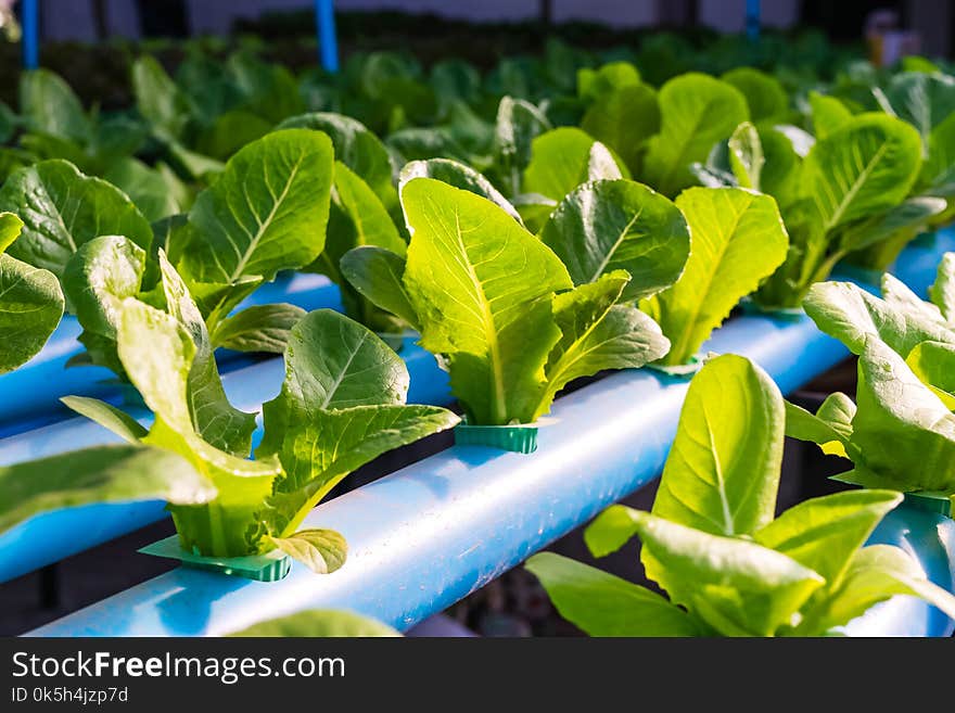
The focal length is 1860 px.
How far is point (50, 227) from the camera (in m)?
1.00
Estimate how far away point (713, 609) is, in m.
0.72
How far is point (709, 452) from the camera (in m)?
0.76
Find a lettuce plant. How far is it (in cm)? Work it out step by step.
Pixel: (501, 305)
Opposite edges: (355, 250), (641, 364)
Size in the image = sqrt((641 - 355)^2 + (364 - 250)^2) = 308 px
True size ≈ 14.9 cm
Distance = focal length * true size / size in the image = 1860 * 14.9 / 308 = 90.0 cm
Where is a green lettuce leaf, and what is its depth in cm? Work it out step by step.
Pixel: (717, 264)
Opposite edges: (665, 361), (754, 194)
Size in the image = sqrt((754 - 665)^2 + (361 - 194)^2) = 189 px
True size ≈ 10.4 cm
Distance = focal length * true size / size in the image = 1860 * 10.4 / 189 = 102.3 cm
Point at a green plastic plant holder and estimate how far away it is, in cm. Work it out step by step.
Pixel: (225, 564)
Opposite edges: (140, 549), (289, 571)
Size in the image = sqrt((289 - 140)^2 + (571 - 549)^2) = 151 px
True size ≈ 6.2 cm
Distance = focal length * true size / size in the image = 1860 * 6.2 / 151 = 76.4 cm
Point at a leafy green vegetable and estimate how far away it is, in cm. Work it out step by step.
Pixel: (218, 435)
Opposite edges: (0, 474), (449, 425)
Size in the image = sqrt((449 - 0)^2 + (474 - 425)^2) = 452 px
True size ≈ 18.9 cm
Distance = focal length * true size / size in the image = 1860 * 18.9 / 452 = 77.8 cm
